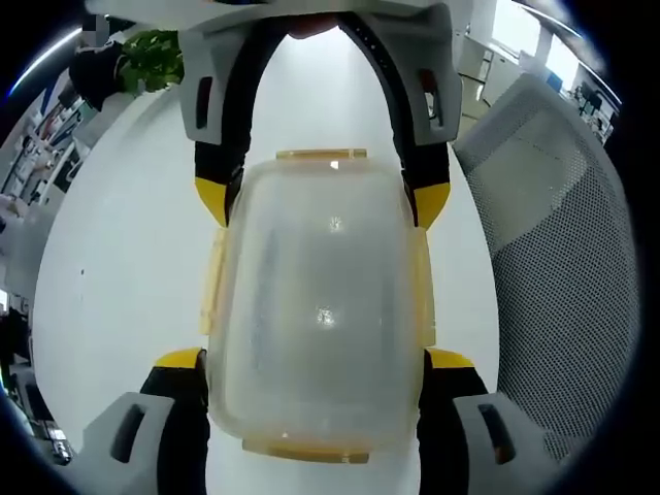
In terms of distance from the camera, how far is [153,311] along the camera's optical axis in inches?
6.97

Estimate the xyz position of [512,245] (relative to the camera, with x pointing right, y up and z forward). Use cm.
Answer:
(20.9, 0.4, 17.7)

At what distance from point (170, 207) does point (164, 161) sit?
0.134m

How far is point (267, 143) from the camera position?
259 millimetres

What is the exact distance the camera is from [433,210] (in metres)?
0.113

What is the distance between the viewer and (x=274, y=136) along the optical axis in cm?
26.5

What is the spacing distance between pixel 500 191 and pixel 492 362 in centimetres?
19.3

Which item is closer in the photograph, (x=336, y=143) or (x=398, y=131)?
(x=398, y=131)

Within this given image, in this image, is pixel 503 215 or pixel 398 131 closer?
pixel 398 131

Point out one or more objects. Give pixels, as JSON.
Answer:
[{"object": "white table", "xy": [124, 268]}, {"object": "grey mesh office chair", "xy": [557, 258]}, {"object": "green plant", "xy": [155, 58]}, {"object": "clear plastic container", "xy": [320, 309]}]

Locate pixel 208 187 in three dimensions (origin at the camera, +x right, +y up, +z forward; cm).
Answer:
(-6.8, 3.7, 11.2)

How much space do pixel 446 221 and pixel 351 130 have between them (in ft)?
0.555

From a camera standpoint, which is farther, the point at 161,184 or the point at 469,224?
the point at 161,184

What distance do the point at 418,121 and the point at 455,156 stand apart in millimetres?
215

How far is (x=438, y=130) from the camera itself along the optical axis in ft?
0.254

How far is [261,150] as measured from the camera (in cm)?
25.5

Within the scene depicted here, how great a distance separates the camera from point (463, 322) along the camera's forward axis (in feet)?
0.504

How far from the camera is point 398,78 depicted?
0.063 m
